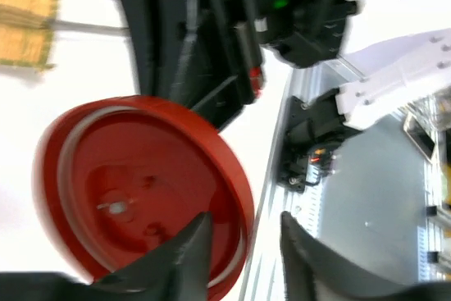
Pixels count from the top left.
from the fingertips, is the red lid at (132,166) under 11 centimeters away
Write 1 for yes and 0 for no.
1
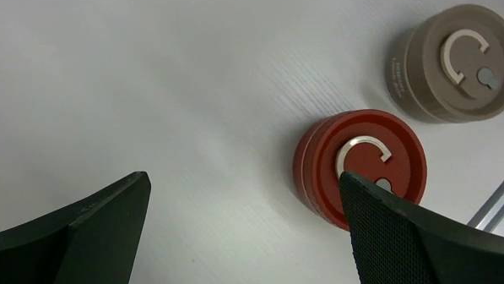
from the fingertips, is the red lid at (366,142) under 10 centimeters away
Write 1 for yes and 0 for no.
0
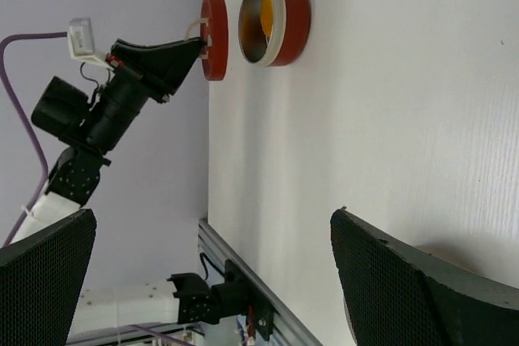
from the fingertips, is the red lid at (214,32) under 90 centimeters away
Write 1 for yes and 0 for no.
1
